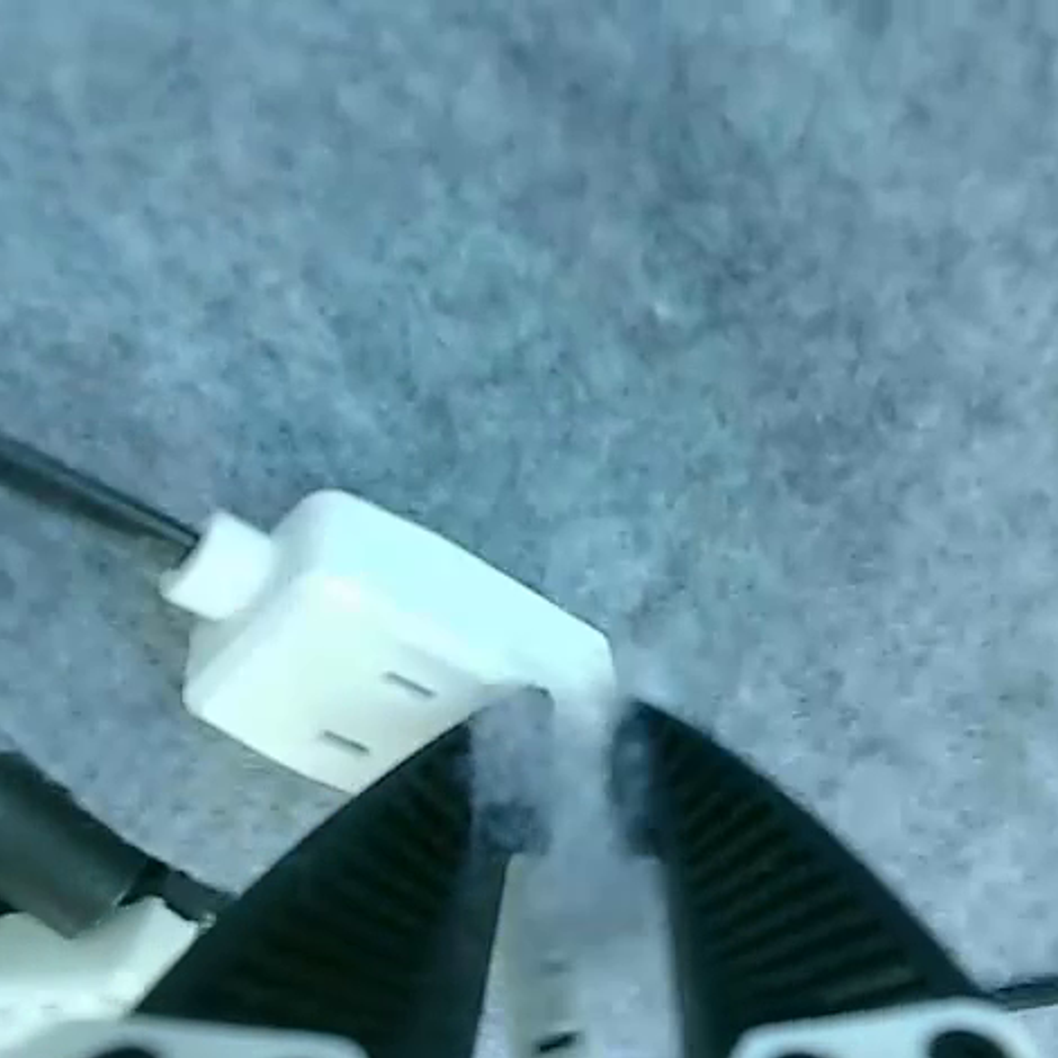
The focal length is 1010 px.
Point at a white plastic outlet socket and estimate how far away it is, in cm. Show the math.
Location: (354, 635)
Edges: (307, 775), (444, 539)
Span in pixels = √((444 − 307)² + (775 − 539)²) = 273 px
Real span ≈ 3.5 cm
Depth = focal length × real span ÷ span in pixels = 1010 × 3.5 ÷ 273 = 12.9 cm
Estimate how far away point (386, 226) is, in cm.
11.1
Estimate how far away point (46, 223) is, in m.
0.111
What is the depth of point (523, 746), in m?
0.115
